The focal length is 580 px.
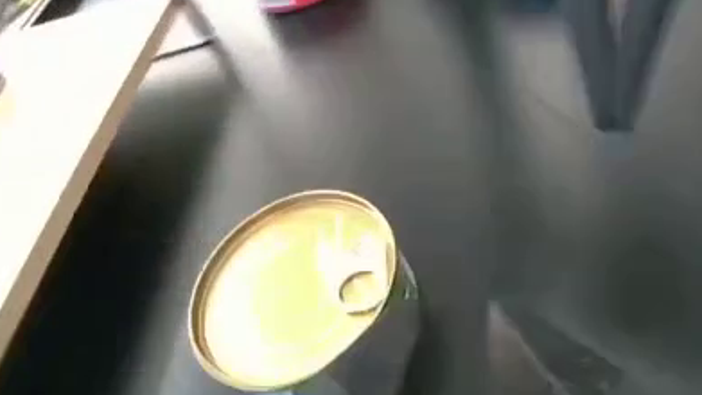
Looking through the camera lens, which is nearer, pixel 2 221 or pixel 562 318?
pixel 562 318

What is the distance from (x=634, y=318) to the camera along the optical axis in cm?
19.1

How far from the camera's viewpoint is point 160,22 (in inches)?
15.95

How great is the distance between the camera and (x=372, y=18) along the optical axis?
1.262 feet

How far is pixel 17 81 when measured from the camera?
423 millimetres

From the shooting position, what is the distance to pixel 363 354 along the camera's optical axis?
79 mm

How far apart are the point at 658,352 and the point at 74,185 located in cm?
28.4

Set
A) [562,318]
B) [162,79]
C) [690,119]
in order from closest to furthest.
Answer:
[562,318]
[690,119]
[162,79]

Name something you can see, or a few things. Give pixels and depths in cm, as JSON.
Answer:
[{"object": "tin", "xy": [295, 288], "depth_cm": 21.7}]

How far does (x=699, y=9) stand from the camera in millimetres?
277

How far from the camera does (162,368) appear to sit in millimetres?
260

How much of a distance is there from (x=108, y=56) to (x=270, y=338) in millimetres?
265

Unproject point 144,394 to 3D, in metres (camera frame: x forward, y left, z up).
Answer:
(0.255, 0.088, -0.085)

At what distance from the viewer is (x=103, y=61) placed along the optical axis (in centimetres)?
39.1

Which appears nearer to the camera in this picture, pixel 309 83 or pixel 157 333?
pixel 157 333

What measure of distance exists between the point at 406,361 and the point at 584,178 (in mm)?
189

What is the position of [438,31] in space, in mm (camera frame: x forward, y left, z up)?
(348, -53, 98)

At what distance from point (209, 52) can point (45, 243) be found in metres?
0.199
